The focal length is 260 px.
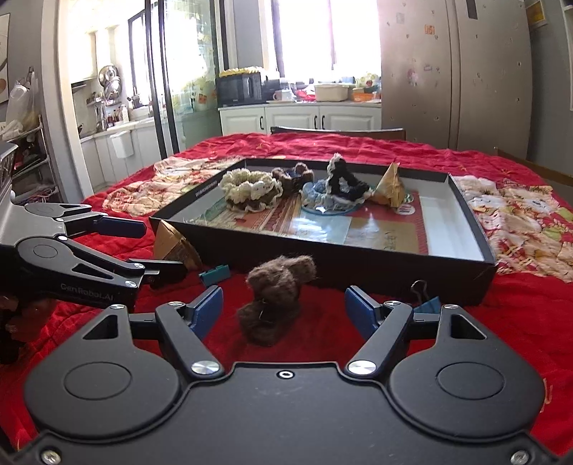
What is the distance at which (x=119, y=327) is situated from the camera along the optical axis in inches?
2.55

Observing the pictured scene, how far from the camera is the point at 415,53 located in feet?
3.51

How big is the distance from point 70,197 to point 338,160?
1.54m

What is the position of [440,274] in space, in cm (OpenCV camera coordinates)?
(11.2, 3.5, 16.6)

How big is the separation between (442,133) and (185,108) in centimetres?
189.2

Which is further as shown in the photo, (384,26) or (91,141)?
(91,141)

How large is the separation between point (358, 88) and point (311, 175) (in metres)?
1.82

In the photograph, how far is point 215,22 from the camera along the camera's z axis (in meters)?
1.96

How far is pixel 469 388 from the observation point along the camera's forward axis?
4.0 cm

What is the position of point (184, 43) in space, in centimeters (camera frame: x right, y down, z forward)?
(-86.7, -157.0, 179.5)

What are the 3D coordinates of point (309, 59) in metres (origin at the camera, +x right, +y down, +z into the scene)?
(0.226, -1.501, 2.083)

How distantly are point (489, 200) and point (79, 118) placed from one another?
14.724ft

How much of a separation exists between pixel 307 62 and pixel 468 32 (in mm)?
1529

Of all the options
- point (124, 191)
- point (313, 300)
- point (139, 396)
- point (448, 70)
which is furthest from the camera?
point (448, 70)

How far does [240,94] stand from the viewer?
2031mm

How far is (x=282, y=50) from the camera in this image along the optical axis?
2.13 meters

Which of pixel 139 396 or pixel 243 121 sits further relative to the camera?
pixel 243 121

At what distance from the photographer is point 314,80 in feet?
6.78

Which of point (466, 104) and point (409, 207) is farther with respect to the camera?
point (466, 104)

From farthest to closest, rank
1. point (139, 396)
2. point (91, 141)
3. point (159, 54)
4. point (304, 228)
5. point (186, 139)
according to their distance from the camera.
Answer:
point (91, 141) > point (186, 139) > point (159, 54) > point (304, 228) > point (139, 396)

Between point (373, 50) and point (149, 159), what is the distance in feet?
7.91

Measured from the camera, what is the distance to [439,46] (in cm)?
98.8

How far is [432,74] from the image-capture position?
1.09m
